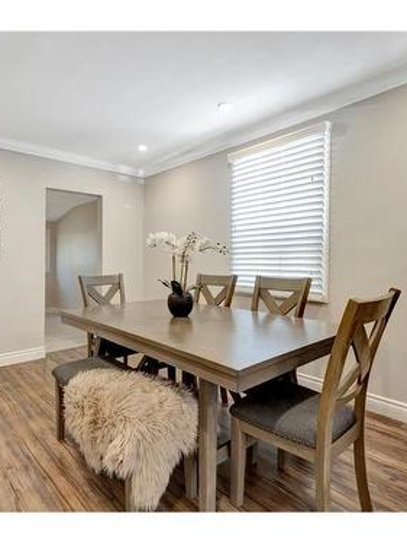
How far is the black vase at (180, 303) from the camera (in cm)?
197.5
